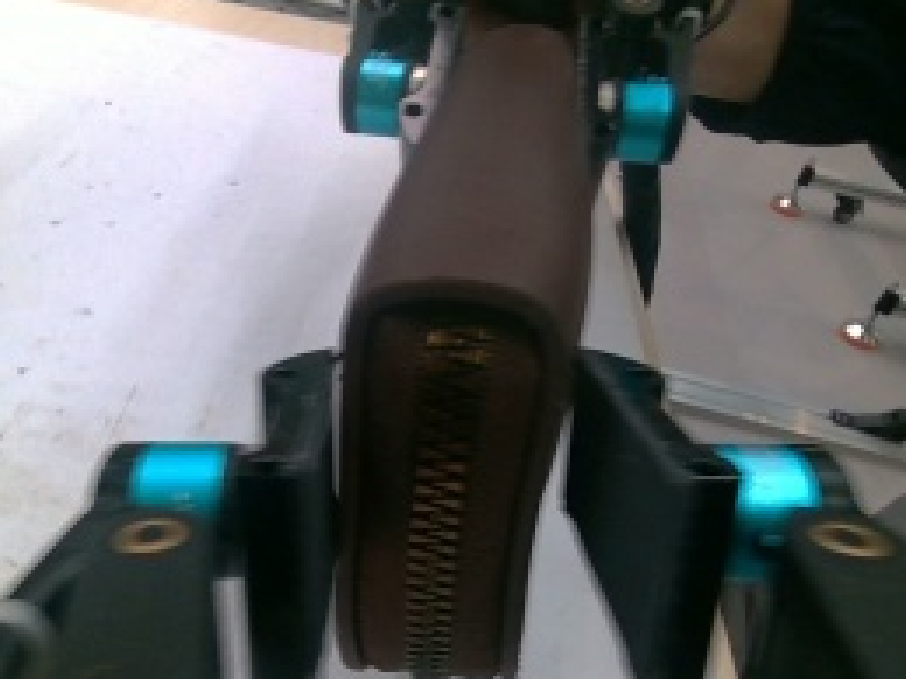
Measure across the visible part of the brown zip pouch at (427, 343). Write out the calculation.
Actual size ≈ 2.5 cm
Opposite edges: (349, 330), (570, 367)
Size in pixels = √((570 - 349)² + (367 - 330)²) = 224 px
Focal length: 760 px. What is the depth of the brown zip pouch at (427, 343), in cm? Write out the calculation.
Depth = focal length · actual size / size in pixels = 760 · 2.5 / 224 = 8.5 cm
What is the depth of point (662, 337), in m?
1.431
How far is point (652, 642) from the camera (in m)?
0.081
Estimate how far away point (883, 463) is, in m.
1.270
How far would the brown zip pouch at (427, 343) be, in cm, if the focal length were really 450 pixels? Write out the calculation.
Depth = focal length · actual size / size in pixels = 450 · 2.5 / 224 = 5.0 cm
